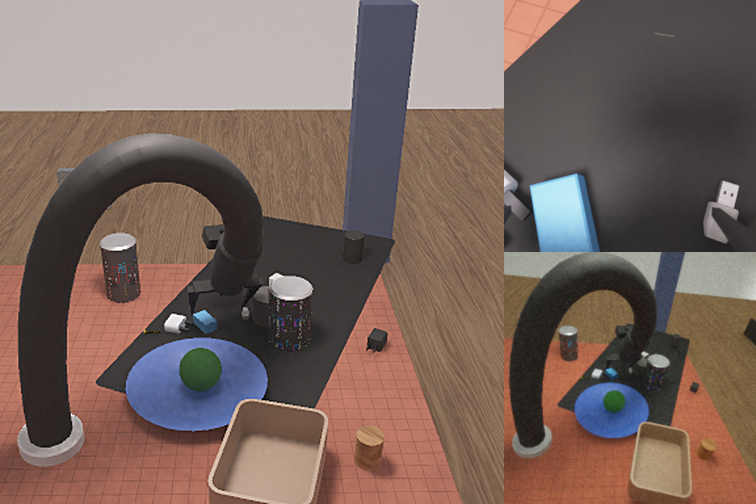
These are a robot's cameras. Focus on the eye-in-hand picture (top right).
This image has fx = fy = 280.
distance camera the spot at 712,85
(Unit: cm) 16.8 centimetres
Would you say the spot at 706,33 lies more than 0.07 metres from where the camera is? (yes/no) Yes
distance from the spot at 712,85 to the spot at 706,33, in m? 0.035 metres
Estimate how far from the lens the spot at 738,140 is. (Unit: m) 0.159 metres
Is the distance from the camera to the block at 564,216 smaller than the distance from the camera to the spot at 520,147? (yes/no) Yes
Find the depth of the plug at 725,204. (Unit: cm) 14.3 centimetres
